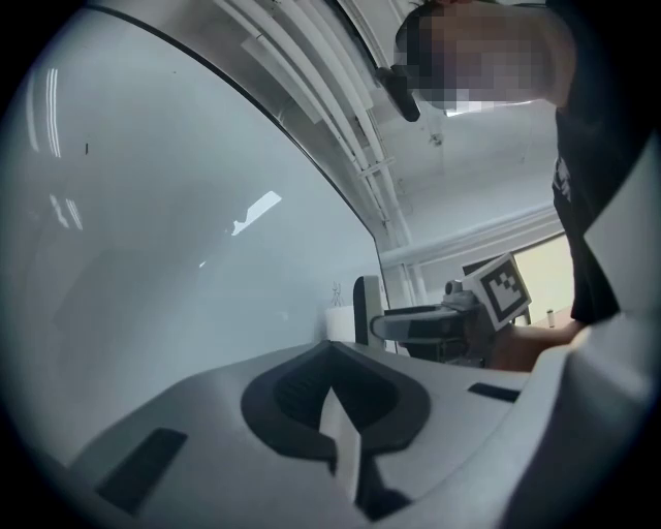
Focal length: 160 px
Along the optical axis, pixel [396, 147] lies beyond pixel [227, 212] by 167.0 centimeters.
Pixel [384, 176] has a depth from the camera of 161.7 centimeters.
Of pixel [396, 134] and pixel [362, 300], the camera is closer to pixel [362, 300].
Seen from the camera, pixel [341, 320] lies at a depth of 26.5 centimeters.
